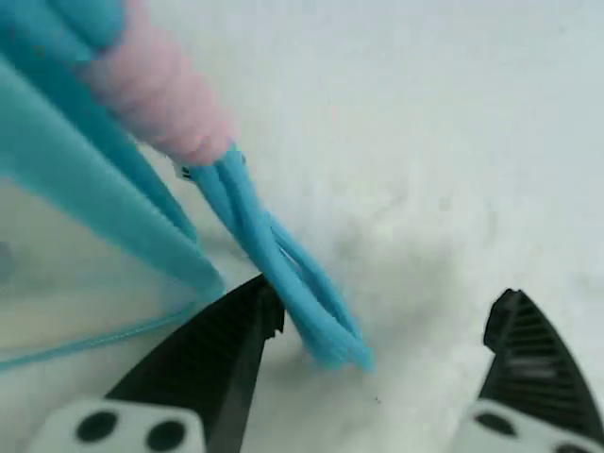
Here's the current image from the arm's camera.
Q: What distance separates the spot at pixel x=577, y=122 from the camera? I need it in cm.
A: 19.1
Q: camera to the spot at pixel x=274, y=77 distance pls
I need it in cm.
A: 19.1
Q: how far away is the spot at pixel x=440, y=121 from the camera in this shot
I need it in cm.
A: 18.6
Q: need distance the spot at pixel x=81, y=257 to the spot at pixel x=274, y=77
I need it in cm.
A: 11.0
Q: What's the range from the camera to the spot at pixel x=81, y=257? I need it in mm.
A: 167
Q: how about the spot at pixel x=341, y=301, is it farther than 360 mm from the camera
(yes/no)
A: No
